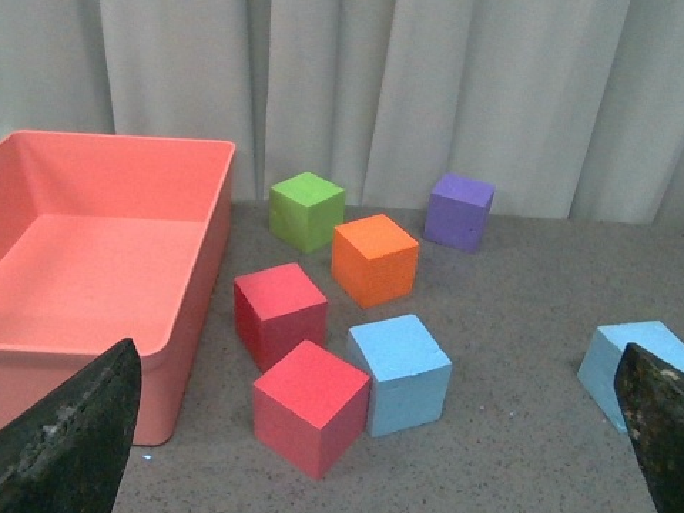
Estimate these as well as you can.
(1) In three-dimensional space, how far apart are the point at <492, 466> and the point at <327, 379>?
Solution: 140 mm
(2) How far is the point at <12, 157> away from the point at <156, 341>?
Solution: 279 mm
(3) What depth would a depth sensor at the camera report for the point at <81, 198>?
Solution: 643 mm
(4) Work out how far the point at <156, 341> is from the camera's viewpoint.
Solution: 495 mm
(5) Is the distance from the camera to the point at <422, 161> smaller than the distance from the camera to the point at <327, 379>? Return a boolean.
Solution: false
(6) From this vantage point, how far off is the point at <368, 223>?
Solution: 578 mm
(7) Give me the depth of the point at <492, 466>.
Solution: 418 mm
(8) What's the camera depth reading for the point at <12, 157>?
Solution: 592 mm
